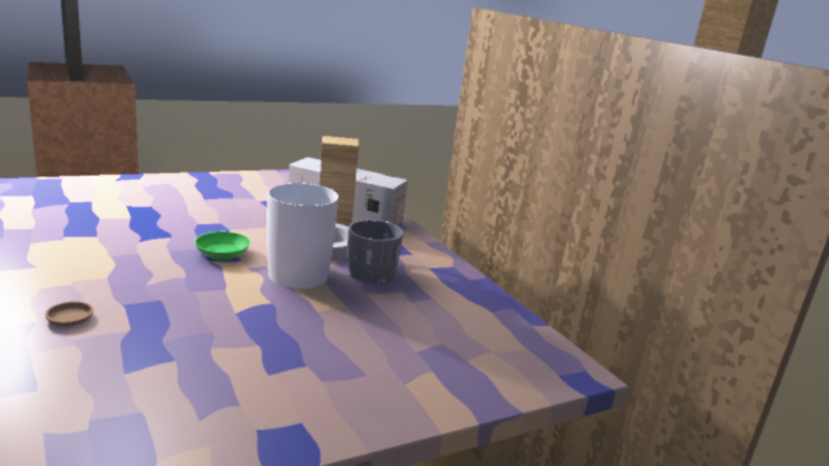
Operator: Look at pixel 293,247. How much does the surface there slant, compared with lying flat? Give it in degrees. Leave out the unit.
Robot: 88
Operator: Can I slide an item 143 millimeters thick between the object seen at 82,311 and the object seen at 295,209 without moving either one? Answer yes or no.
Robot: yes
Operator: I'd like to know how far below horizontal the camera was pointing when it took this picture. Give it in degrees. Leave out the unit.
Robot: 21
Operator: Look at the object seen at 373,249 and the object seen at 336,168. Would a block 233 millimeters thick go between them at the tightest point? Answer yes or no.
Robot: no
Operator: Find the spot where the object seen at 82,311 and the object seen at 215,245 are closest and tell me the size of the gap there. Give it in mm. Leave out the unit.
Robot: 192
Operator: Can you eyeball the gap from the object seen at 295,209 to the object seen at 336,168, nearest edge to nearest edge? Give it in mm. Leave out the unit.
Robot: 132
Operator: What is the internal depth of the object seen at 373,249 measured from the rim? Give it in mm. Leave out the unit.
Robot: 69
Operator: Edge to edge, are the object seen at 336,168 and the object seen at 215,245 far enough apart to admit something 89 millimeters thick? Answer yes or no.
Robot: yes
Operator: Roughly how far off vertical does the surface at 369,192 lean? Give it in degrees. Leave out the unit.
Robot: 0
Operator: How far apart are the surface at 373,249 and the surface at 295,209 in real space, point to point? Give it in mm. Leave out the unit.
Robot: 134
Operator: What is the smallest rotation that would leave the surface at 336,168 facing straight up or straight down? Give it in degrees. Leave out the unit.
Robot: 90
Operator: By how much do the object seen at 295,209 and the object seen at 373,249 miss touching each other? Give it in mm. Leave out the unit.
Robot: 22
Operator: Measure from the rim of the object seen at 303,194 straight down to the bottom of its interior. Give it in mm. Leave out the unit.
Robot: 123
